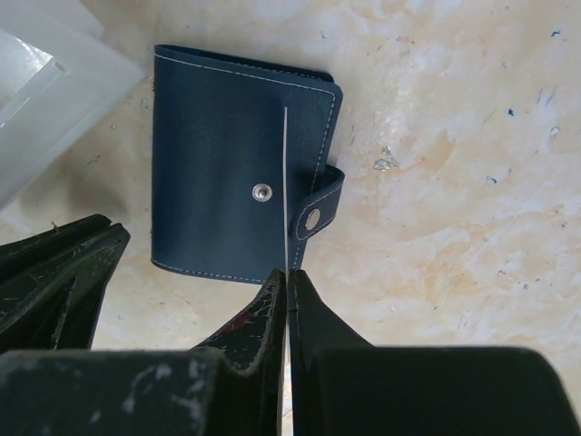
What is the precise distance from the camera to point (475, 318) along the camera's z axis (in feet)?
0.785

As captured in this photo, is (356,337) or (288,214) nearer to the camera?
(356,337)

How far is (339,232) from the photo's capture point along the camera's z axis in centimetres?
20.9

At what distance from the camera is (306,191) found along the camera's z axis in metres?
0.177

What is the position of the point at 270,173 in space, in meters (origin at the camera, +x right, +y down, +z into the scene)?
(-0.009, -0.020, 0.173)

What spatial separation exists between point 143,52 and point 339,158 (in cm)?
9.7

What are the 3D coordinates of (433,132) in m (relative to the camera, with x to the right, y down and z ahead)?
(0.068, -0.041, 0.184)

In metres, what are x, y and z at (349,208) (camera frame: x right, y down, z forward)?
(0.030, -0.005, 0.202)

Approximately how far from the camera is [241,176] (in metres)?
0.174

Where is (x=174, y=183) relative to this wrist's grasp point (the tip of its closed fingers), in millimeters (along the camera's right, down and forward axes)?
(-52, -37, 28)

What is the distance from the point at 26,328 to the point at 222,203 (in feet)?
0.286

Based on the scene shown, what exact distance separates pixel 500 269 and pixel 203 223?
0.168m

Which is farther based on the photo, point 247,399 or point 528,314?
point 528,314

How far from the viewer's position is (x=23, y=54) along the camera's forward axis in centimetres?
16.5

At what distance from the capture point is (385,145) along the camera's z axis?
0.612ft

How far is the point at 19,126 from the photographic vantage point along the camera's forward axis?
0.138 m

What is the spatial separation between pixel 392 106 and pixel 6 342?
174 mm

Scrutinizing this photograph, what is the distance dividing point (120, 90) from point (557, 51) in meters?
0.182

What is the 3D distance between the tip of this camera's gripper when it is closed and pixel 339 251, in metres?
0.071

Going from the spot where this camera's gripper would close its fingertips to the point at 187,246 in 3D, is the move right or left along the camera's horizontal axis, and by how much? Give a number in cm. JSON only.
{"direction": "left", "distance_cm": 5.0}

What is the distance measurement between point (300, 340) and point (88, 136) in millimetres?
153

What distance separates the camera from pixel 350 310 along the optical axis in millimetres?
234

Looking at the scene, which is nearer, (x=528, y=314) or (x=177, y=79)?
(x=177, y=79)

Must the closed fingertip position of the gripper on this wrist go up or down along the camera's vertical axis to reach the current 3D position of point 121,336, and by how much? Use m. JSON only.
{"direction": "down", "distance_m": 0.051}

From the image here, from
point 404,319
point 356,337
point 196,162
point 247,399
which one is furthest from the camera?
point 404,319

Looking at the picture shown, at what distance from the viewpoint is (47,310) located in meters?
0.149

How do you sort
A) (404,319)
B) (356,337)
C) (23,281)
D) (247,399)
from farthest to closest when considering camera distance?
(404,319) > (23,281) > (356,337) > (247,399)
